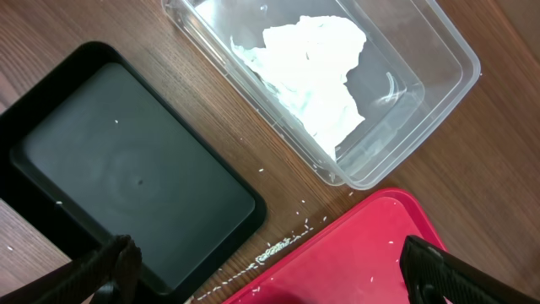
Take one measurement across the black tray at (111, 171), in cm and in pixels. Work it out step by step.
Real span ≈ 28.0 cm
Edge pixels: (27, 93), (209, 275)
Apparent span = √((209 - 27)² + (275 - 93)²) = 257 px
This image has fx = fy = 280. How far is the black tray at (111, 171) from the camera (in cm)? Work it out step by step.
Depth = focal length × real span / apparent span = 280 × 28.0 / 257 = 30.5 cm
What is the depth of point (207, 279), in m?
0.320
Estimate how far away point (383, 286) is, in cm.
37.2
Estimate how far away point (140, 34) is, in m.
0.321
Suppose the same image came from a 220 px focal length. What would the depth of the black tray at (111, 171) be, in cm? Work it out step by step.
Depth = focal length × real span / apparent span = 220 × 28.0 / 257 = 24.0 cm
